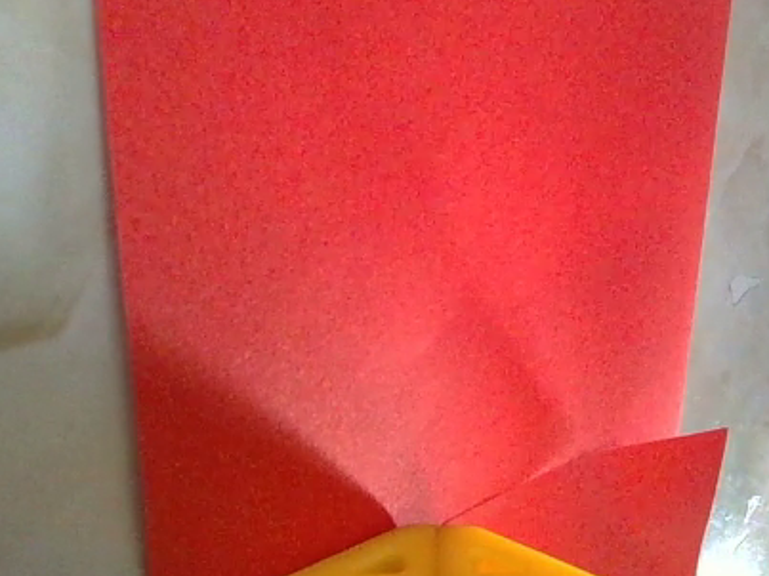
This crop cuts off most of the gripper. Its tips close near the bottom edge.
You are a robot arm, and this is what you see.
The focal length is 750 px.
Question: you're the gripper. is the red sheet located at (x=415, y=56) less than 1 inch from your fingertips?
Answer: No

